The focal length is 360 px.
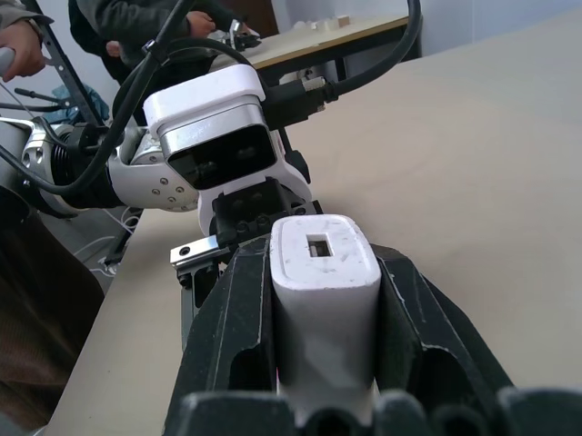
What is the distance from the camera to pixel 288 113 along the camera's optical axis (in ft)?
0.513

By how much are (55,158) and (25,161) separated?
0.023 meters

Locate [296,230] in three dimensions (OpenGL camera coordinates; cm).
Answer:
(0.3, -0.3, -8.5)

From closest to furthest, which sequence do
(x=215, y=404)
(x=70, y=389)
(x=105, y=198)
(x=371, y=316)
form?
(x=215, y=404) → (x=371, y=316) → (x=70, y=389) → (x=105, y=198)

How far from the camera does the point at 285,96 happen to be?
0.153 meters

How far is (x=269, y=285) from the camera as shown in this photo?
7.1 centimetres

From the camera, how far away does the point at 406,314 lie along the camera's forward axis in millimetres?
62

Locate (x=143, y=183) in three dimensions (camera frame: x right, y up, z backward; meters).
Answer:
(-0.103, 0.024, -0.258)

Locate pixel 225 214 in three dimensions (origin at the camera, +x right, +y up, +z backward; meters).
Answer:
(-0.029, 0.001, -0.172)

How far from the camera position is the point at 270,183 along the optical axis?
0.186 m

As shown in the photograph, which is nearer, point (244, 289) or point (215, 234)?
point (244, 289)

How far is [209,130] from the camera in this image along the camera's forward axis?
13.1 cm

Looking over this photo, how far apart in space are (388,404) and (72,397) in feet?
0.647

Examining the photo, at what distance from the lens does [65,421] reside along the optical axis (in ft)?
0.568

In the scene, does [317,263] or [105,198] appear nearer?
[317,263]

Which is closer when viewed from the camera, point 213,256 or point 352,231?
point 352,231

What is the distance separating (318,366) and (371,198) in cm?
21.5

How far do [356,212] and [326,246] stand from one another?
0.610 ft

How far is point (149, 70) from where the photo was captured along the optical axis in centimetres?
14.6

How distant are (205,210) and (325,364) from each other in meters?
0.129

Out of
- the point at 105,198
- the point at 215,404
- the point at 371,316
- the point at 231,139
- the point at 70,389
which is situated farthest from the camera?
the point at 105,198

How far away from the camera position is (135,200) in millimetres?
269
